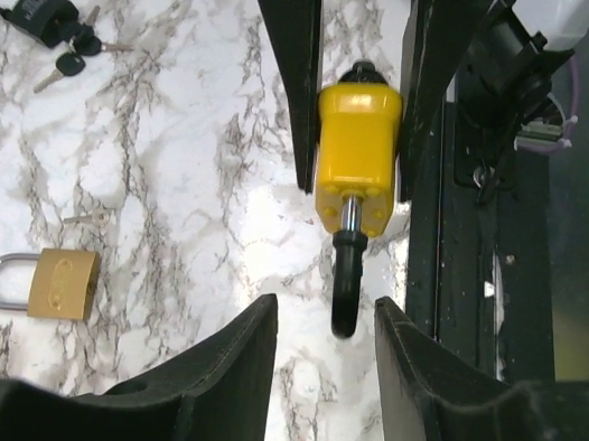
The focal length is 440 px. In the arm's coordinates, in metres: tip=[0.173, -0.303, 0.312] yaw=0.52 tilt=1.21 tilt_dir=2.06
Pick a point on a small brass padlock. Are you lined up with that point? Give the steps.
Small brass padlock: at (64, 284)
Where the gripper would land, going straight down: (325, 306)
Gap right in the picture ≈ -0.235 m
Gap up in the picture ≈ 0.072 m
Picture right, in the arm's axes = (cos(yaw), sin(yaw)) = (cos(0.52), sin(0.52)) = (0.868, 0.497)
Picture up, in the arm's axes = (-sin(yaw), cos(yaw)) = (-0.497, 0.868)
Move = gap right * picture right + gap up * picture up = -0.235 * (0.868, 0.497) + 0.072 * (-0.497, 0.868) = (-0.240, -0.054) m
New position = tip + move = (0.173, -0.303) + (-0.240, -0.054) = (-0.067, -0.357) m
Distance to move = sqrt((-0.240)^2 + (-0.054)^2) = 0.246 m
Lined up (within 0.02 m)? 0.246 >= 0.02, so no
